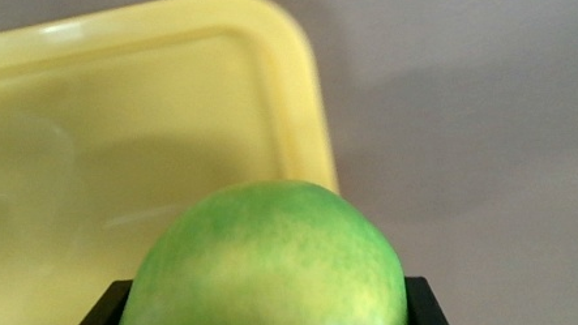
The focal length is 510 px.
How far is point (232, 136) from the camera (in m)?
0.248
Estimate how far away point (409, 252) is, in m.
0.282
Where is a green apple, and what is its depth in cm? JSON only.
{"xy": [266, 309], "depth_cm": 10.9}
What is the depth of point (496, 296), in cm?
29.4
